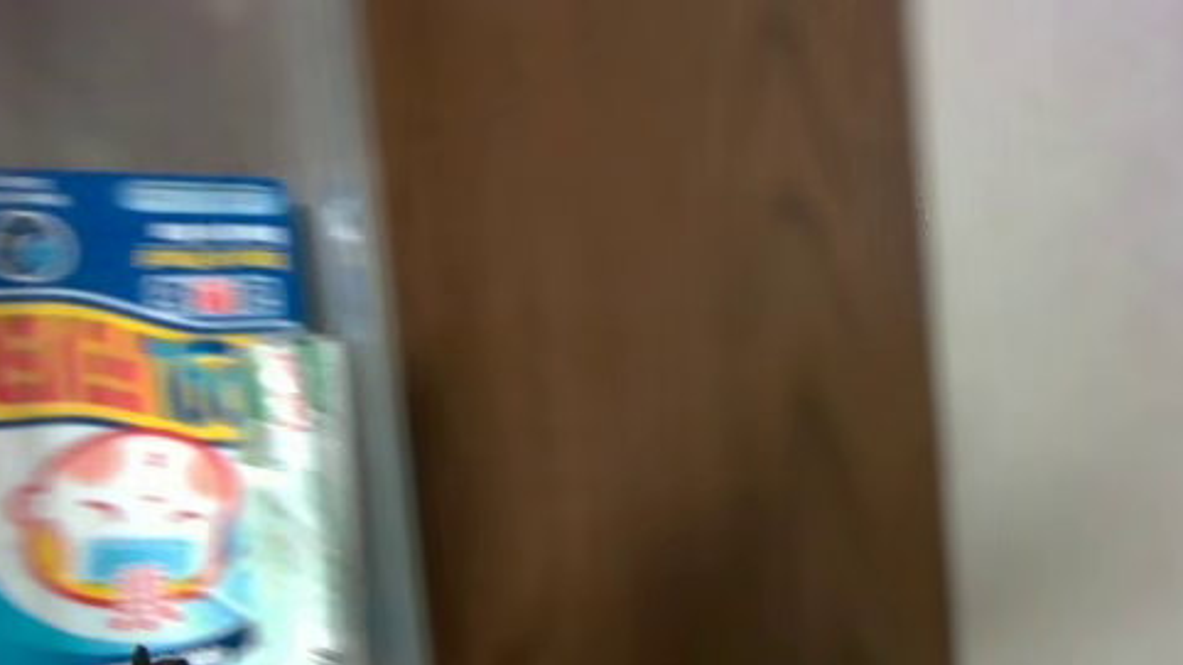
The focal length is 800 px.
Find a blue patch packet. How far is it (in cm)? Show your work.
Location: (119, 273)
Edge pixels: (112, 175), (145, 643)
Apparent span = sqrt((145 - 112)^2 + (643 - 175)^2) = 469 px
Actual span: about 14.7 cm
Depth = focal length * actual span / apparent span = 800 * 14.7 / 469 = 25.1 cm
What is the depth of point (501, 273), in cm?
33.9
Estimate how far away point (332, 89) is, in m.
0.304
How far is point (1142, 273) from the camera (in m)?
0.350
